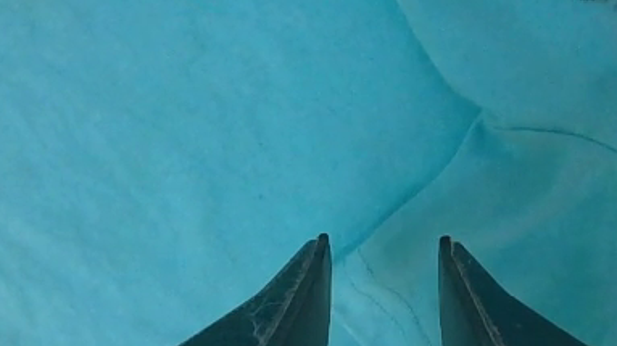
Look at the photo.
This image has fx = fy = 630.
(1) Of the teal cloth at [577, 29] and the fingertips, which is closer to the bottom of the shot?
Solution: the fingertips
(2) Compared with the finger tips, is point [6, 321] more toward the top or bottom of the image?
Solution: bottom
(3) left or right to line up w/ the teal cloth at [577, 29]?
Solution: right
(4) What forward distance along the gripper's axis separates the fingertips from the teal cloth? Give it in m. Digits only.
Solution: 0.048
